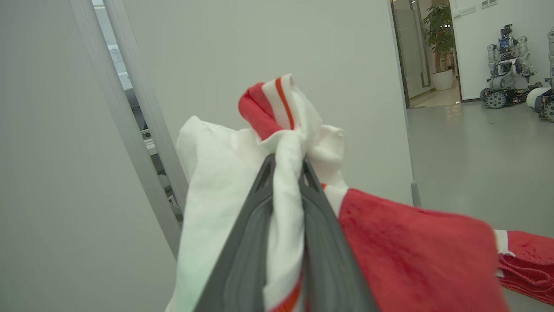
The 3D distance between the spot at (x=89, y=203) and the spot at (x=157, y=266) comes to 0.19 m.
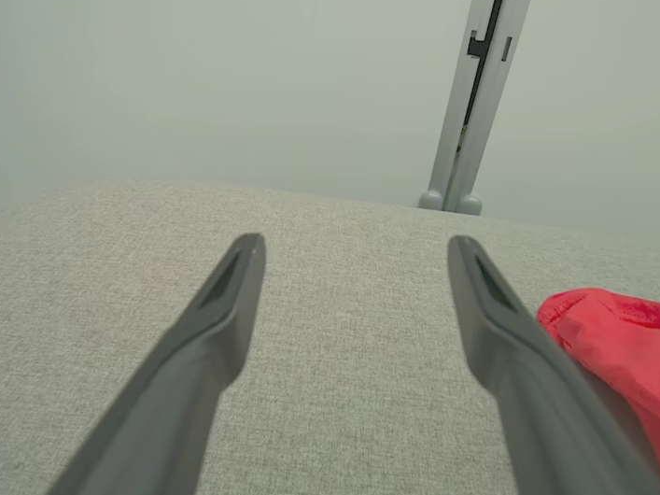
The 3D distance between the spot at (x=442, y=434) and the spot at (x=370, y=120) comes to 0.57 m.
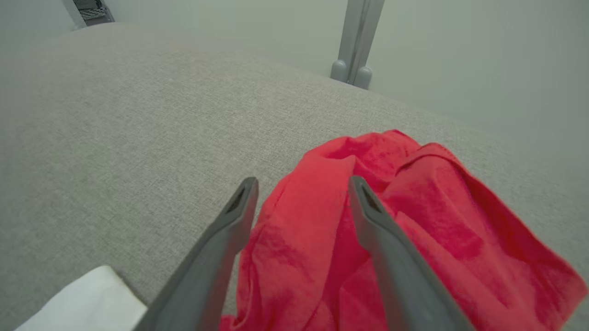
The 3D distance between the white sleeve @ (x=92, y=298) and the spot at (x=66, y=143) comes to 0.15 m.
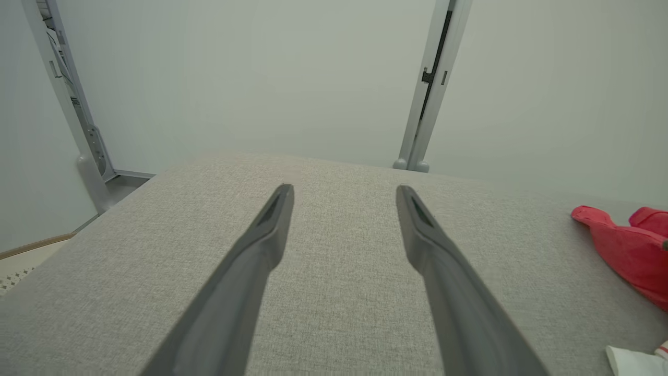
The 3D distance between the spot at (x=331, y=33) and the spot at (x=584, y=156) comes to 0.80 m.
